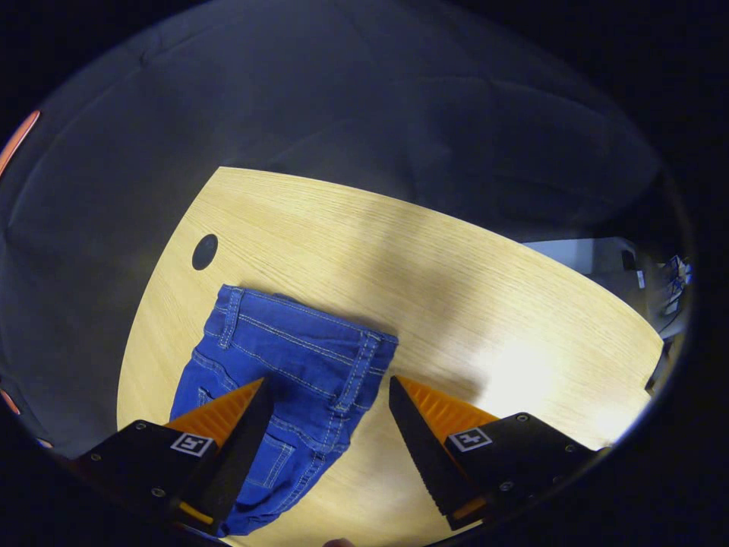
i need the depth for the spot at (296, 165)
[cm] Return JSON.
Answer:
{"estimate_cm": 45.0}
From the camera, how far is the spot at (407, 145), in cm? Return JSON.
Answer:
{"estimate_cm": 49.7}
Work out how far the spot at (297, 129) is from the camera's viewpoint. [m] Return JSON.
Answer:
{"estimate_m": 0.382}
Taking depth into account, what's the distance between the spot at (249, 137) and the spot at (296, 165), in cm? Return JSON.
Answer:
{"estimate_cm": 12.5}
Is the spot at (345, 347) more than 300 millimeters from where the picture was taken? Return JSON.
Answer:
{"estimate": false}
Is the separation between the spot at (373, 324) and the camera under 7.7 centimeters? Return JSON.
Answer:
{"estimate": false}
